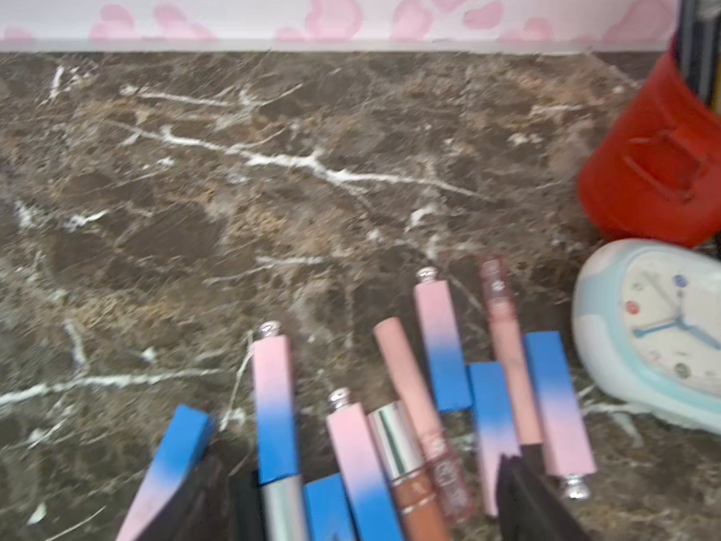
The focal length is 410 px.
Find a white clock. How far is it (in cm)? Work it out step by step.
Position in the image: (674, 319)
Opposite edges: (659, 416), (698, 254)
Apparent size = sqrt((698 - 659)^2 + (416 - 254)^2) = 167 px
True size ≈ 9.3 cm
Depth = focal length * true size / apparent size = 410 * 9.3 / 167 = 22.8 cm
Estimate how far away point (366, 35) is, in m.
0.42
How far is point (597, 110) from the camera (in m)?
0.35
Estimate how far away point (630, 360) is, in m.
0.22
